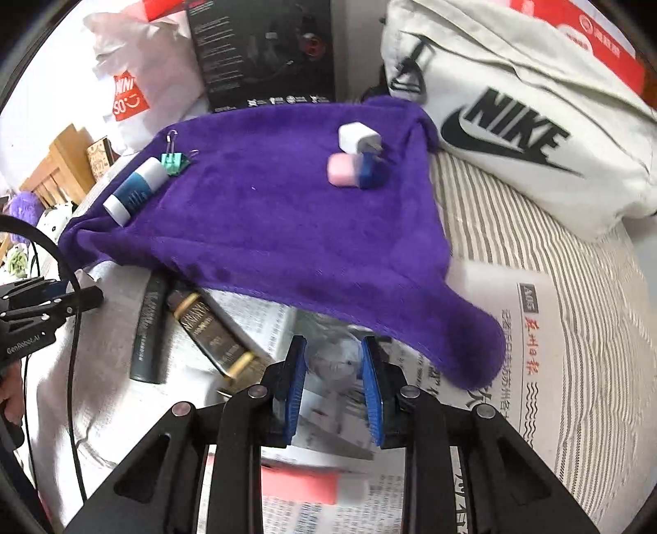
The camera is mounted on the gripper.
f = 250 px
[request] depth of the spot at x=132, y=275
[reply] 16.5 cm.
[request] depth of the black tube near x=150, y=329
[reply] 12.6 cm.
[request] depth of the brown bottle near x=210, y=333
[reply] 12.7 cm.
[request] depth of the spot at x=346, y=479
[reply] 9.1 cm.
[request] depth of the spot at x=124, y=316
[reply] 14.5 cm.
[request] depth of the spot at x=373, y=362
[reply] 9.5 cm.
